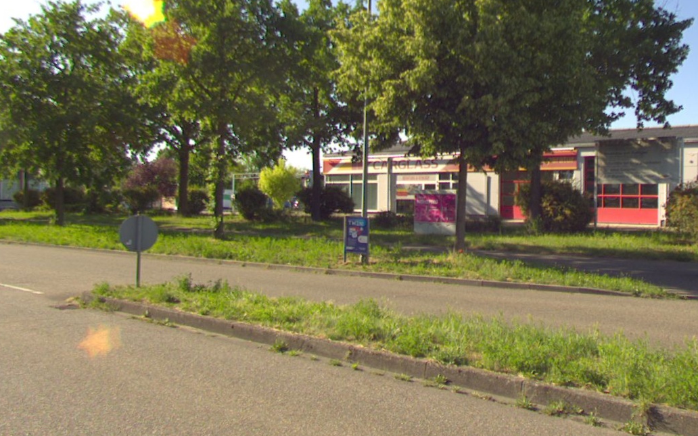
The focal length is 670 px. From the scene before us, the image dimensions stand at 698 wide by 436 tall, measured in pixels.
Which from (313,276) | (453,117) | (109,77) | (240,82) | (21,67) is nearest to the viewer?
(453,117)

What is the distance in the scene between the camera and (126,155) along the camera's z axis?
118 ft

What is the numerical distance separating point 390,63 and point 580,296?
6.29m

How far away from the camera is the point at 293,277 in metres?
15.9

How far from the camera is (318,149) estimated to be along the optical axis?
105ft

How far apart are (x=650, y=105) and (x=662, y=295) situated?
12.8m

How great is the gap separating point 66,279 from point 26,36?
57.3 ft

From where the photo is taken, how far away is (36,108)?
28.2 m

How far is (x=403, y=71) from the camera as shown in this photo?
1478 cm

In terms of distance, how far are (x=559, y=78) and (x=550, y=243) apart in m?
6.84

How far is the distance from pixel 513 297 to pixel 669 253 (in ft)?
28.4

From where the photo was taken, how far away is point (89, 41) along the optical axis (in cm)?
3147

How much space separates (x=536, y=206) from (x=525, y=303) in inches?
498

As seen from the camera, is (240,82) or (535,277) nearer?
(535,277)

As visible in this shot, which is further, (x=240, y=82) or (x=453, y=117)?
(x=240, y=82)

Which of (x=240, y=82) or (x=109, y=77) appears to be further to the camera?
(x=109, y=77)

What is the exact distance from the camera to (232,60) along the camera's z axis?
20938 mm

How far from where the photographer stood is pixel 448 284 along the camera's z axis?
46.2 feet

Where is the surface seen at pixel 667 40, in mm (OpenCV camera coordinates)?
(9893, -5358, 19737)

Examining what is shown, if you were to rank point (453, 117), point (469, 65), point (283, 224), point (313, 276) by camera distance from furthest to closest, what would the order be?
point (283, 224), point (313, 276), point (453, 117), point (469, 65)

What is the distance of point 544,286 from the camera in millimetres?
13161

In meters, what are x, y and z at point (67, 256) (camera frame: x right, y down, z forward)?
(-8.73, 1.15, 22.59)

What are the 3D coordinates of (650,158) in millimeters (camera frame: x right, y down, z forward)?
(10510, -2000, 22421)
